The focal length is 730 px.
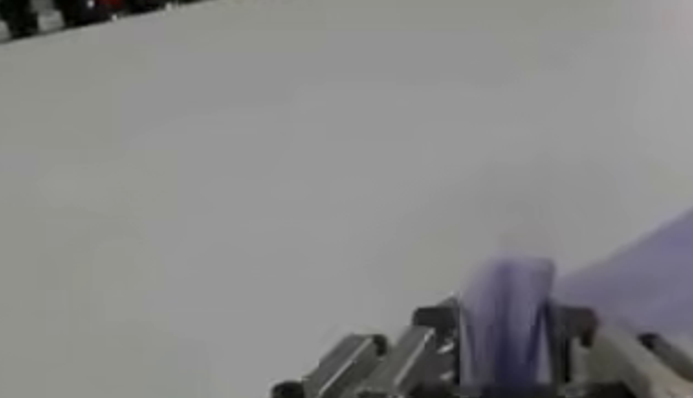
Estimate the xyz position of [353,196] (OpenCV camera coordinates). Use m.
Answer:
(0.005, -0.002, 0.385)

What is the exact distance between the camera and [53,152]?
43.0 cm

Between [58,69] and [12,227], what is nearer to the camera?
[12,227]

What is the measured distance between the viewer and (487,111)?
1.434ft

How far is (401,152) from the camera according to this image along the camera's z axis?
16.15 inches

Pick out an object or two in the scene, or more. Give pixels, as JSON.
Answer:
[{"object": "pinched cloth", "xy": [509, 317]}]

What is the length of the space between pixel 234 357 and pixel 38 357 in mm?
80

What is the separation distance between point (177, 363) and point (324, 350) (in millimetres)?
60

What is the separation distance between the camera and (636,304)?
289mm

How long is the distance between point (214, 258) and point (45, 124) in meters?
0.16

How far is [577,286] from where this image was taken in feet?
1.01

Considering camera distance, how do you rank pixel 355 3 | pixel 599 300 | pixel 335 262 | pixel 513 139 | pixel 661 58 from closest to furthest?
pixel 599 300 → pixel 335 262 → pixel 513 139 → pixel 661 58 → pixel 355 3

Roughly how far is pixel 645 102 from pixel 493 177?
126 millimetres

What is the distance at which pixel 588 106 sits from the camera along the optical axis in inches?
17.03

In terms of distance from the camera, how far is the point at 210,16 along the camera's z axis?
0.55 m

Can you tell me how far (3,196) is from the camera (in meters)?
0.41

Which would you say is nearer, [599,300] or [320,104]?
[599,300]

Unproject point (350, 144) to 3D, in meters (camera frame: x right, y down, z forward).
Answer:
(0.004, -0.032, 0.420)
